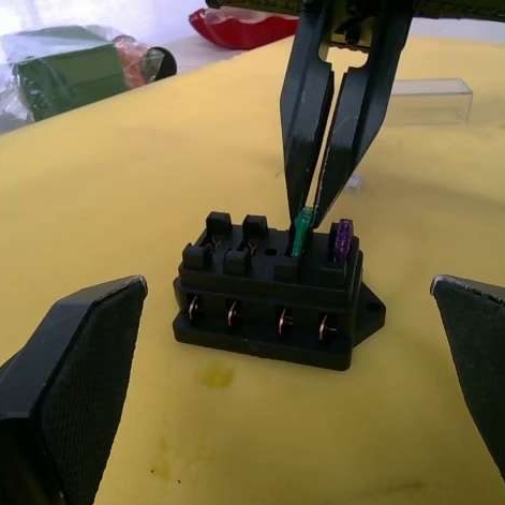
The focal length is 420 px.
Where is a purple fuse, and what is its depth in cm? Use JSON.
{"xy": [343, 236], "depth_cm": 13.7}
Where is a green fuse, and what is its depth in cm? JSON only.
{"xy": [303, 222], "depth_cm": 14.7}
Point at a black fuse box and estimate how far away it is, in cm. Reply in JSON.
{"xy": [251, 299], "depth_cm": 14.6}
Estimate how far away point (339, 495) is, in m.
0.106
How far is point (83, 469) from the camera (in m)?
0.068
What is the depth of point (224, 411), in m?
0.130
